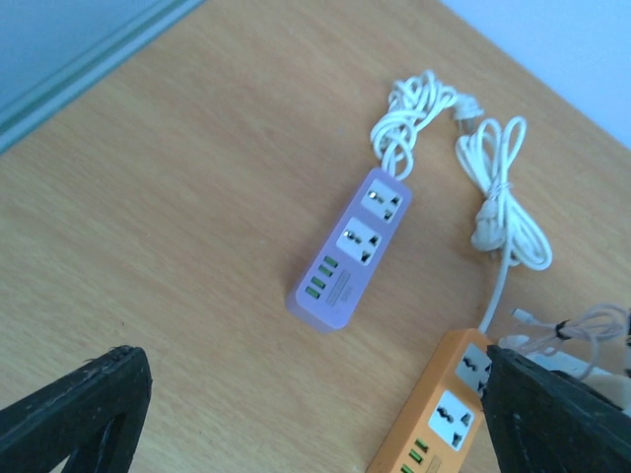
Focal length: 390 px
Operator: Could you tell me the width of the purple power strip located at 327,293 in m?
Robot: approx. 0.049 meters
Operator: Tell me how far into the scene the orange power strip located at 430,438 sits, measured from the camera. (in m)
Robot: approx. 0.297 meters
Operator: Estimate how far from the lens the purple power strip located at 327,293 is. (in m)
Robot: approx. 0.311 meters
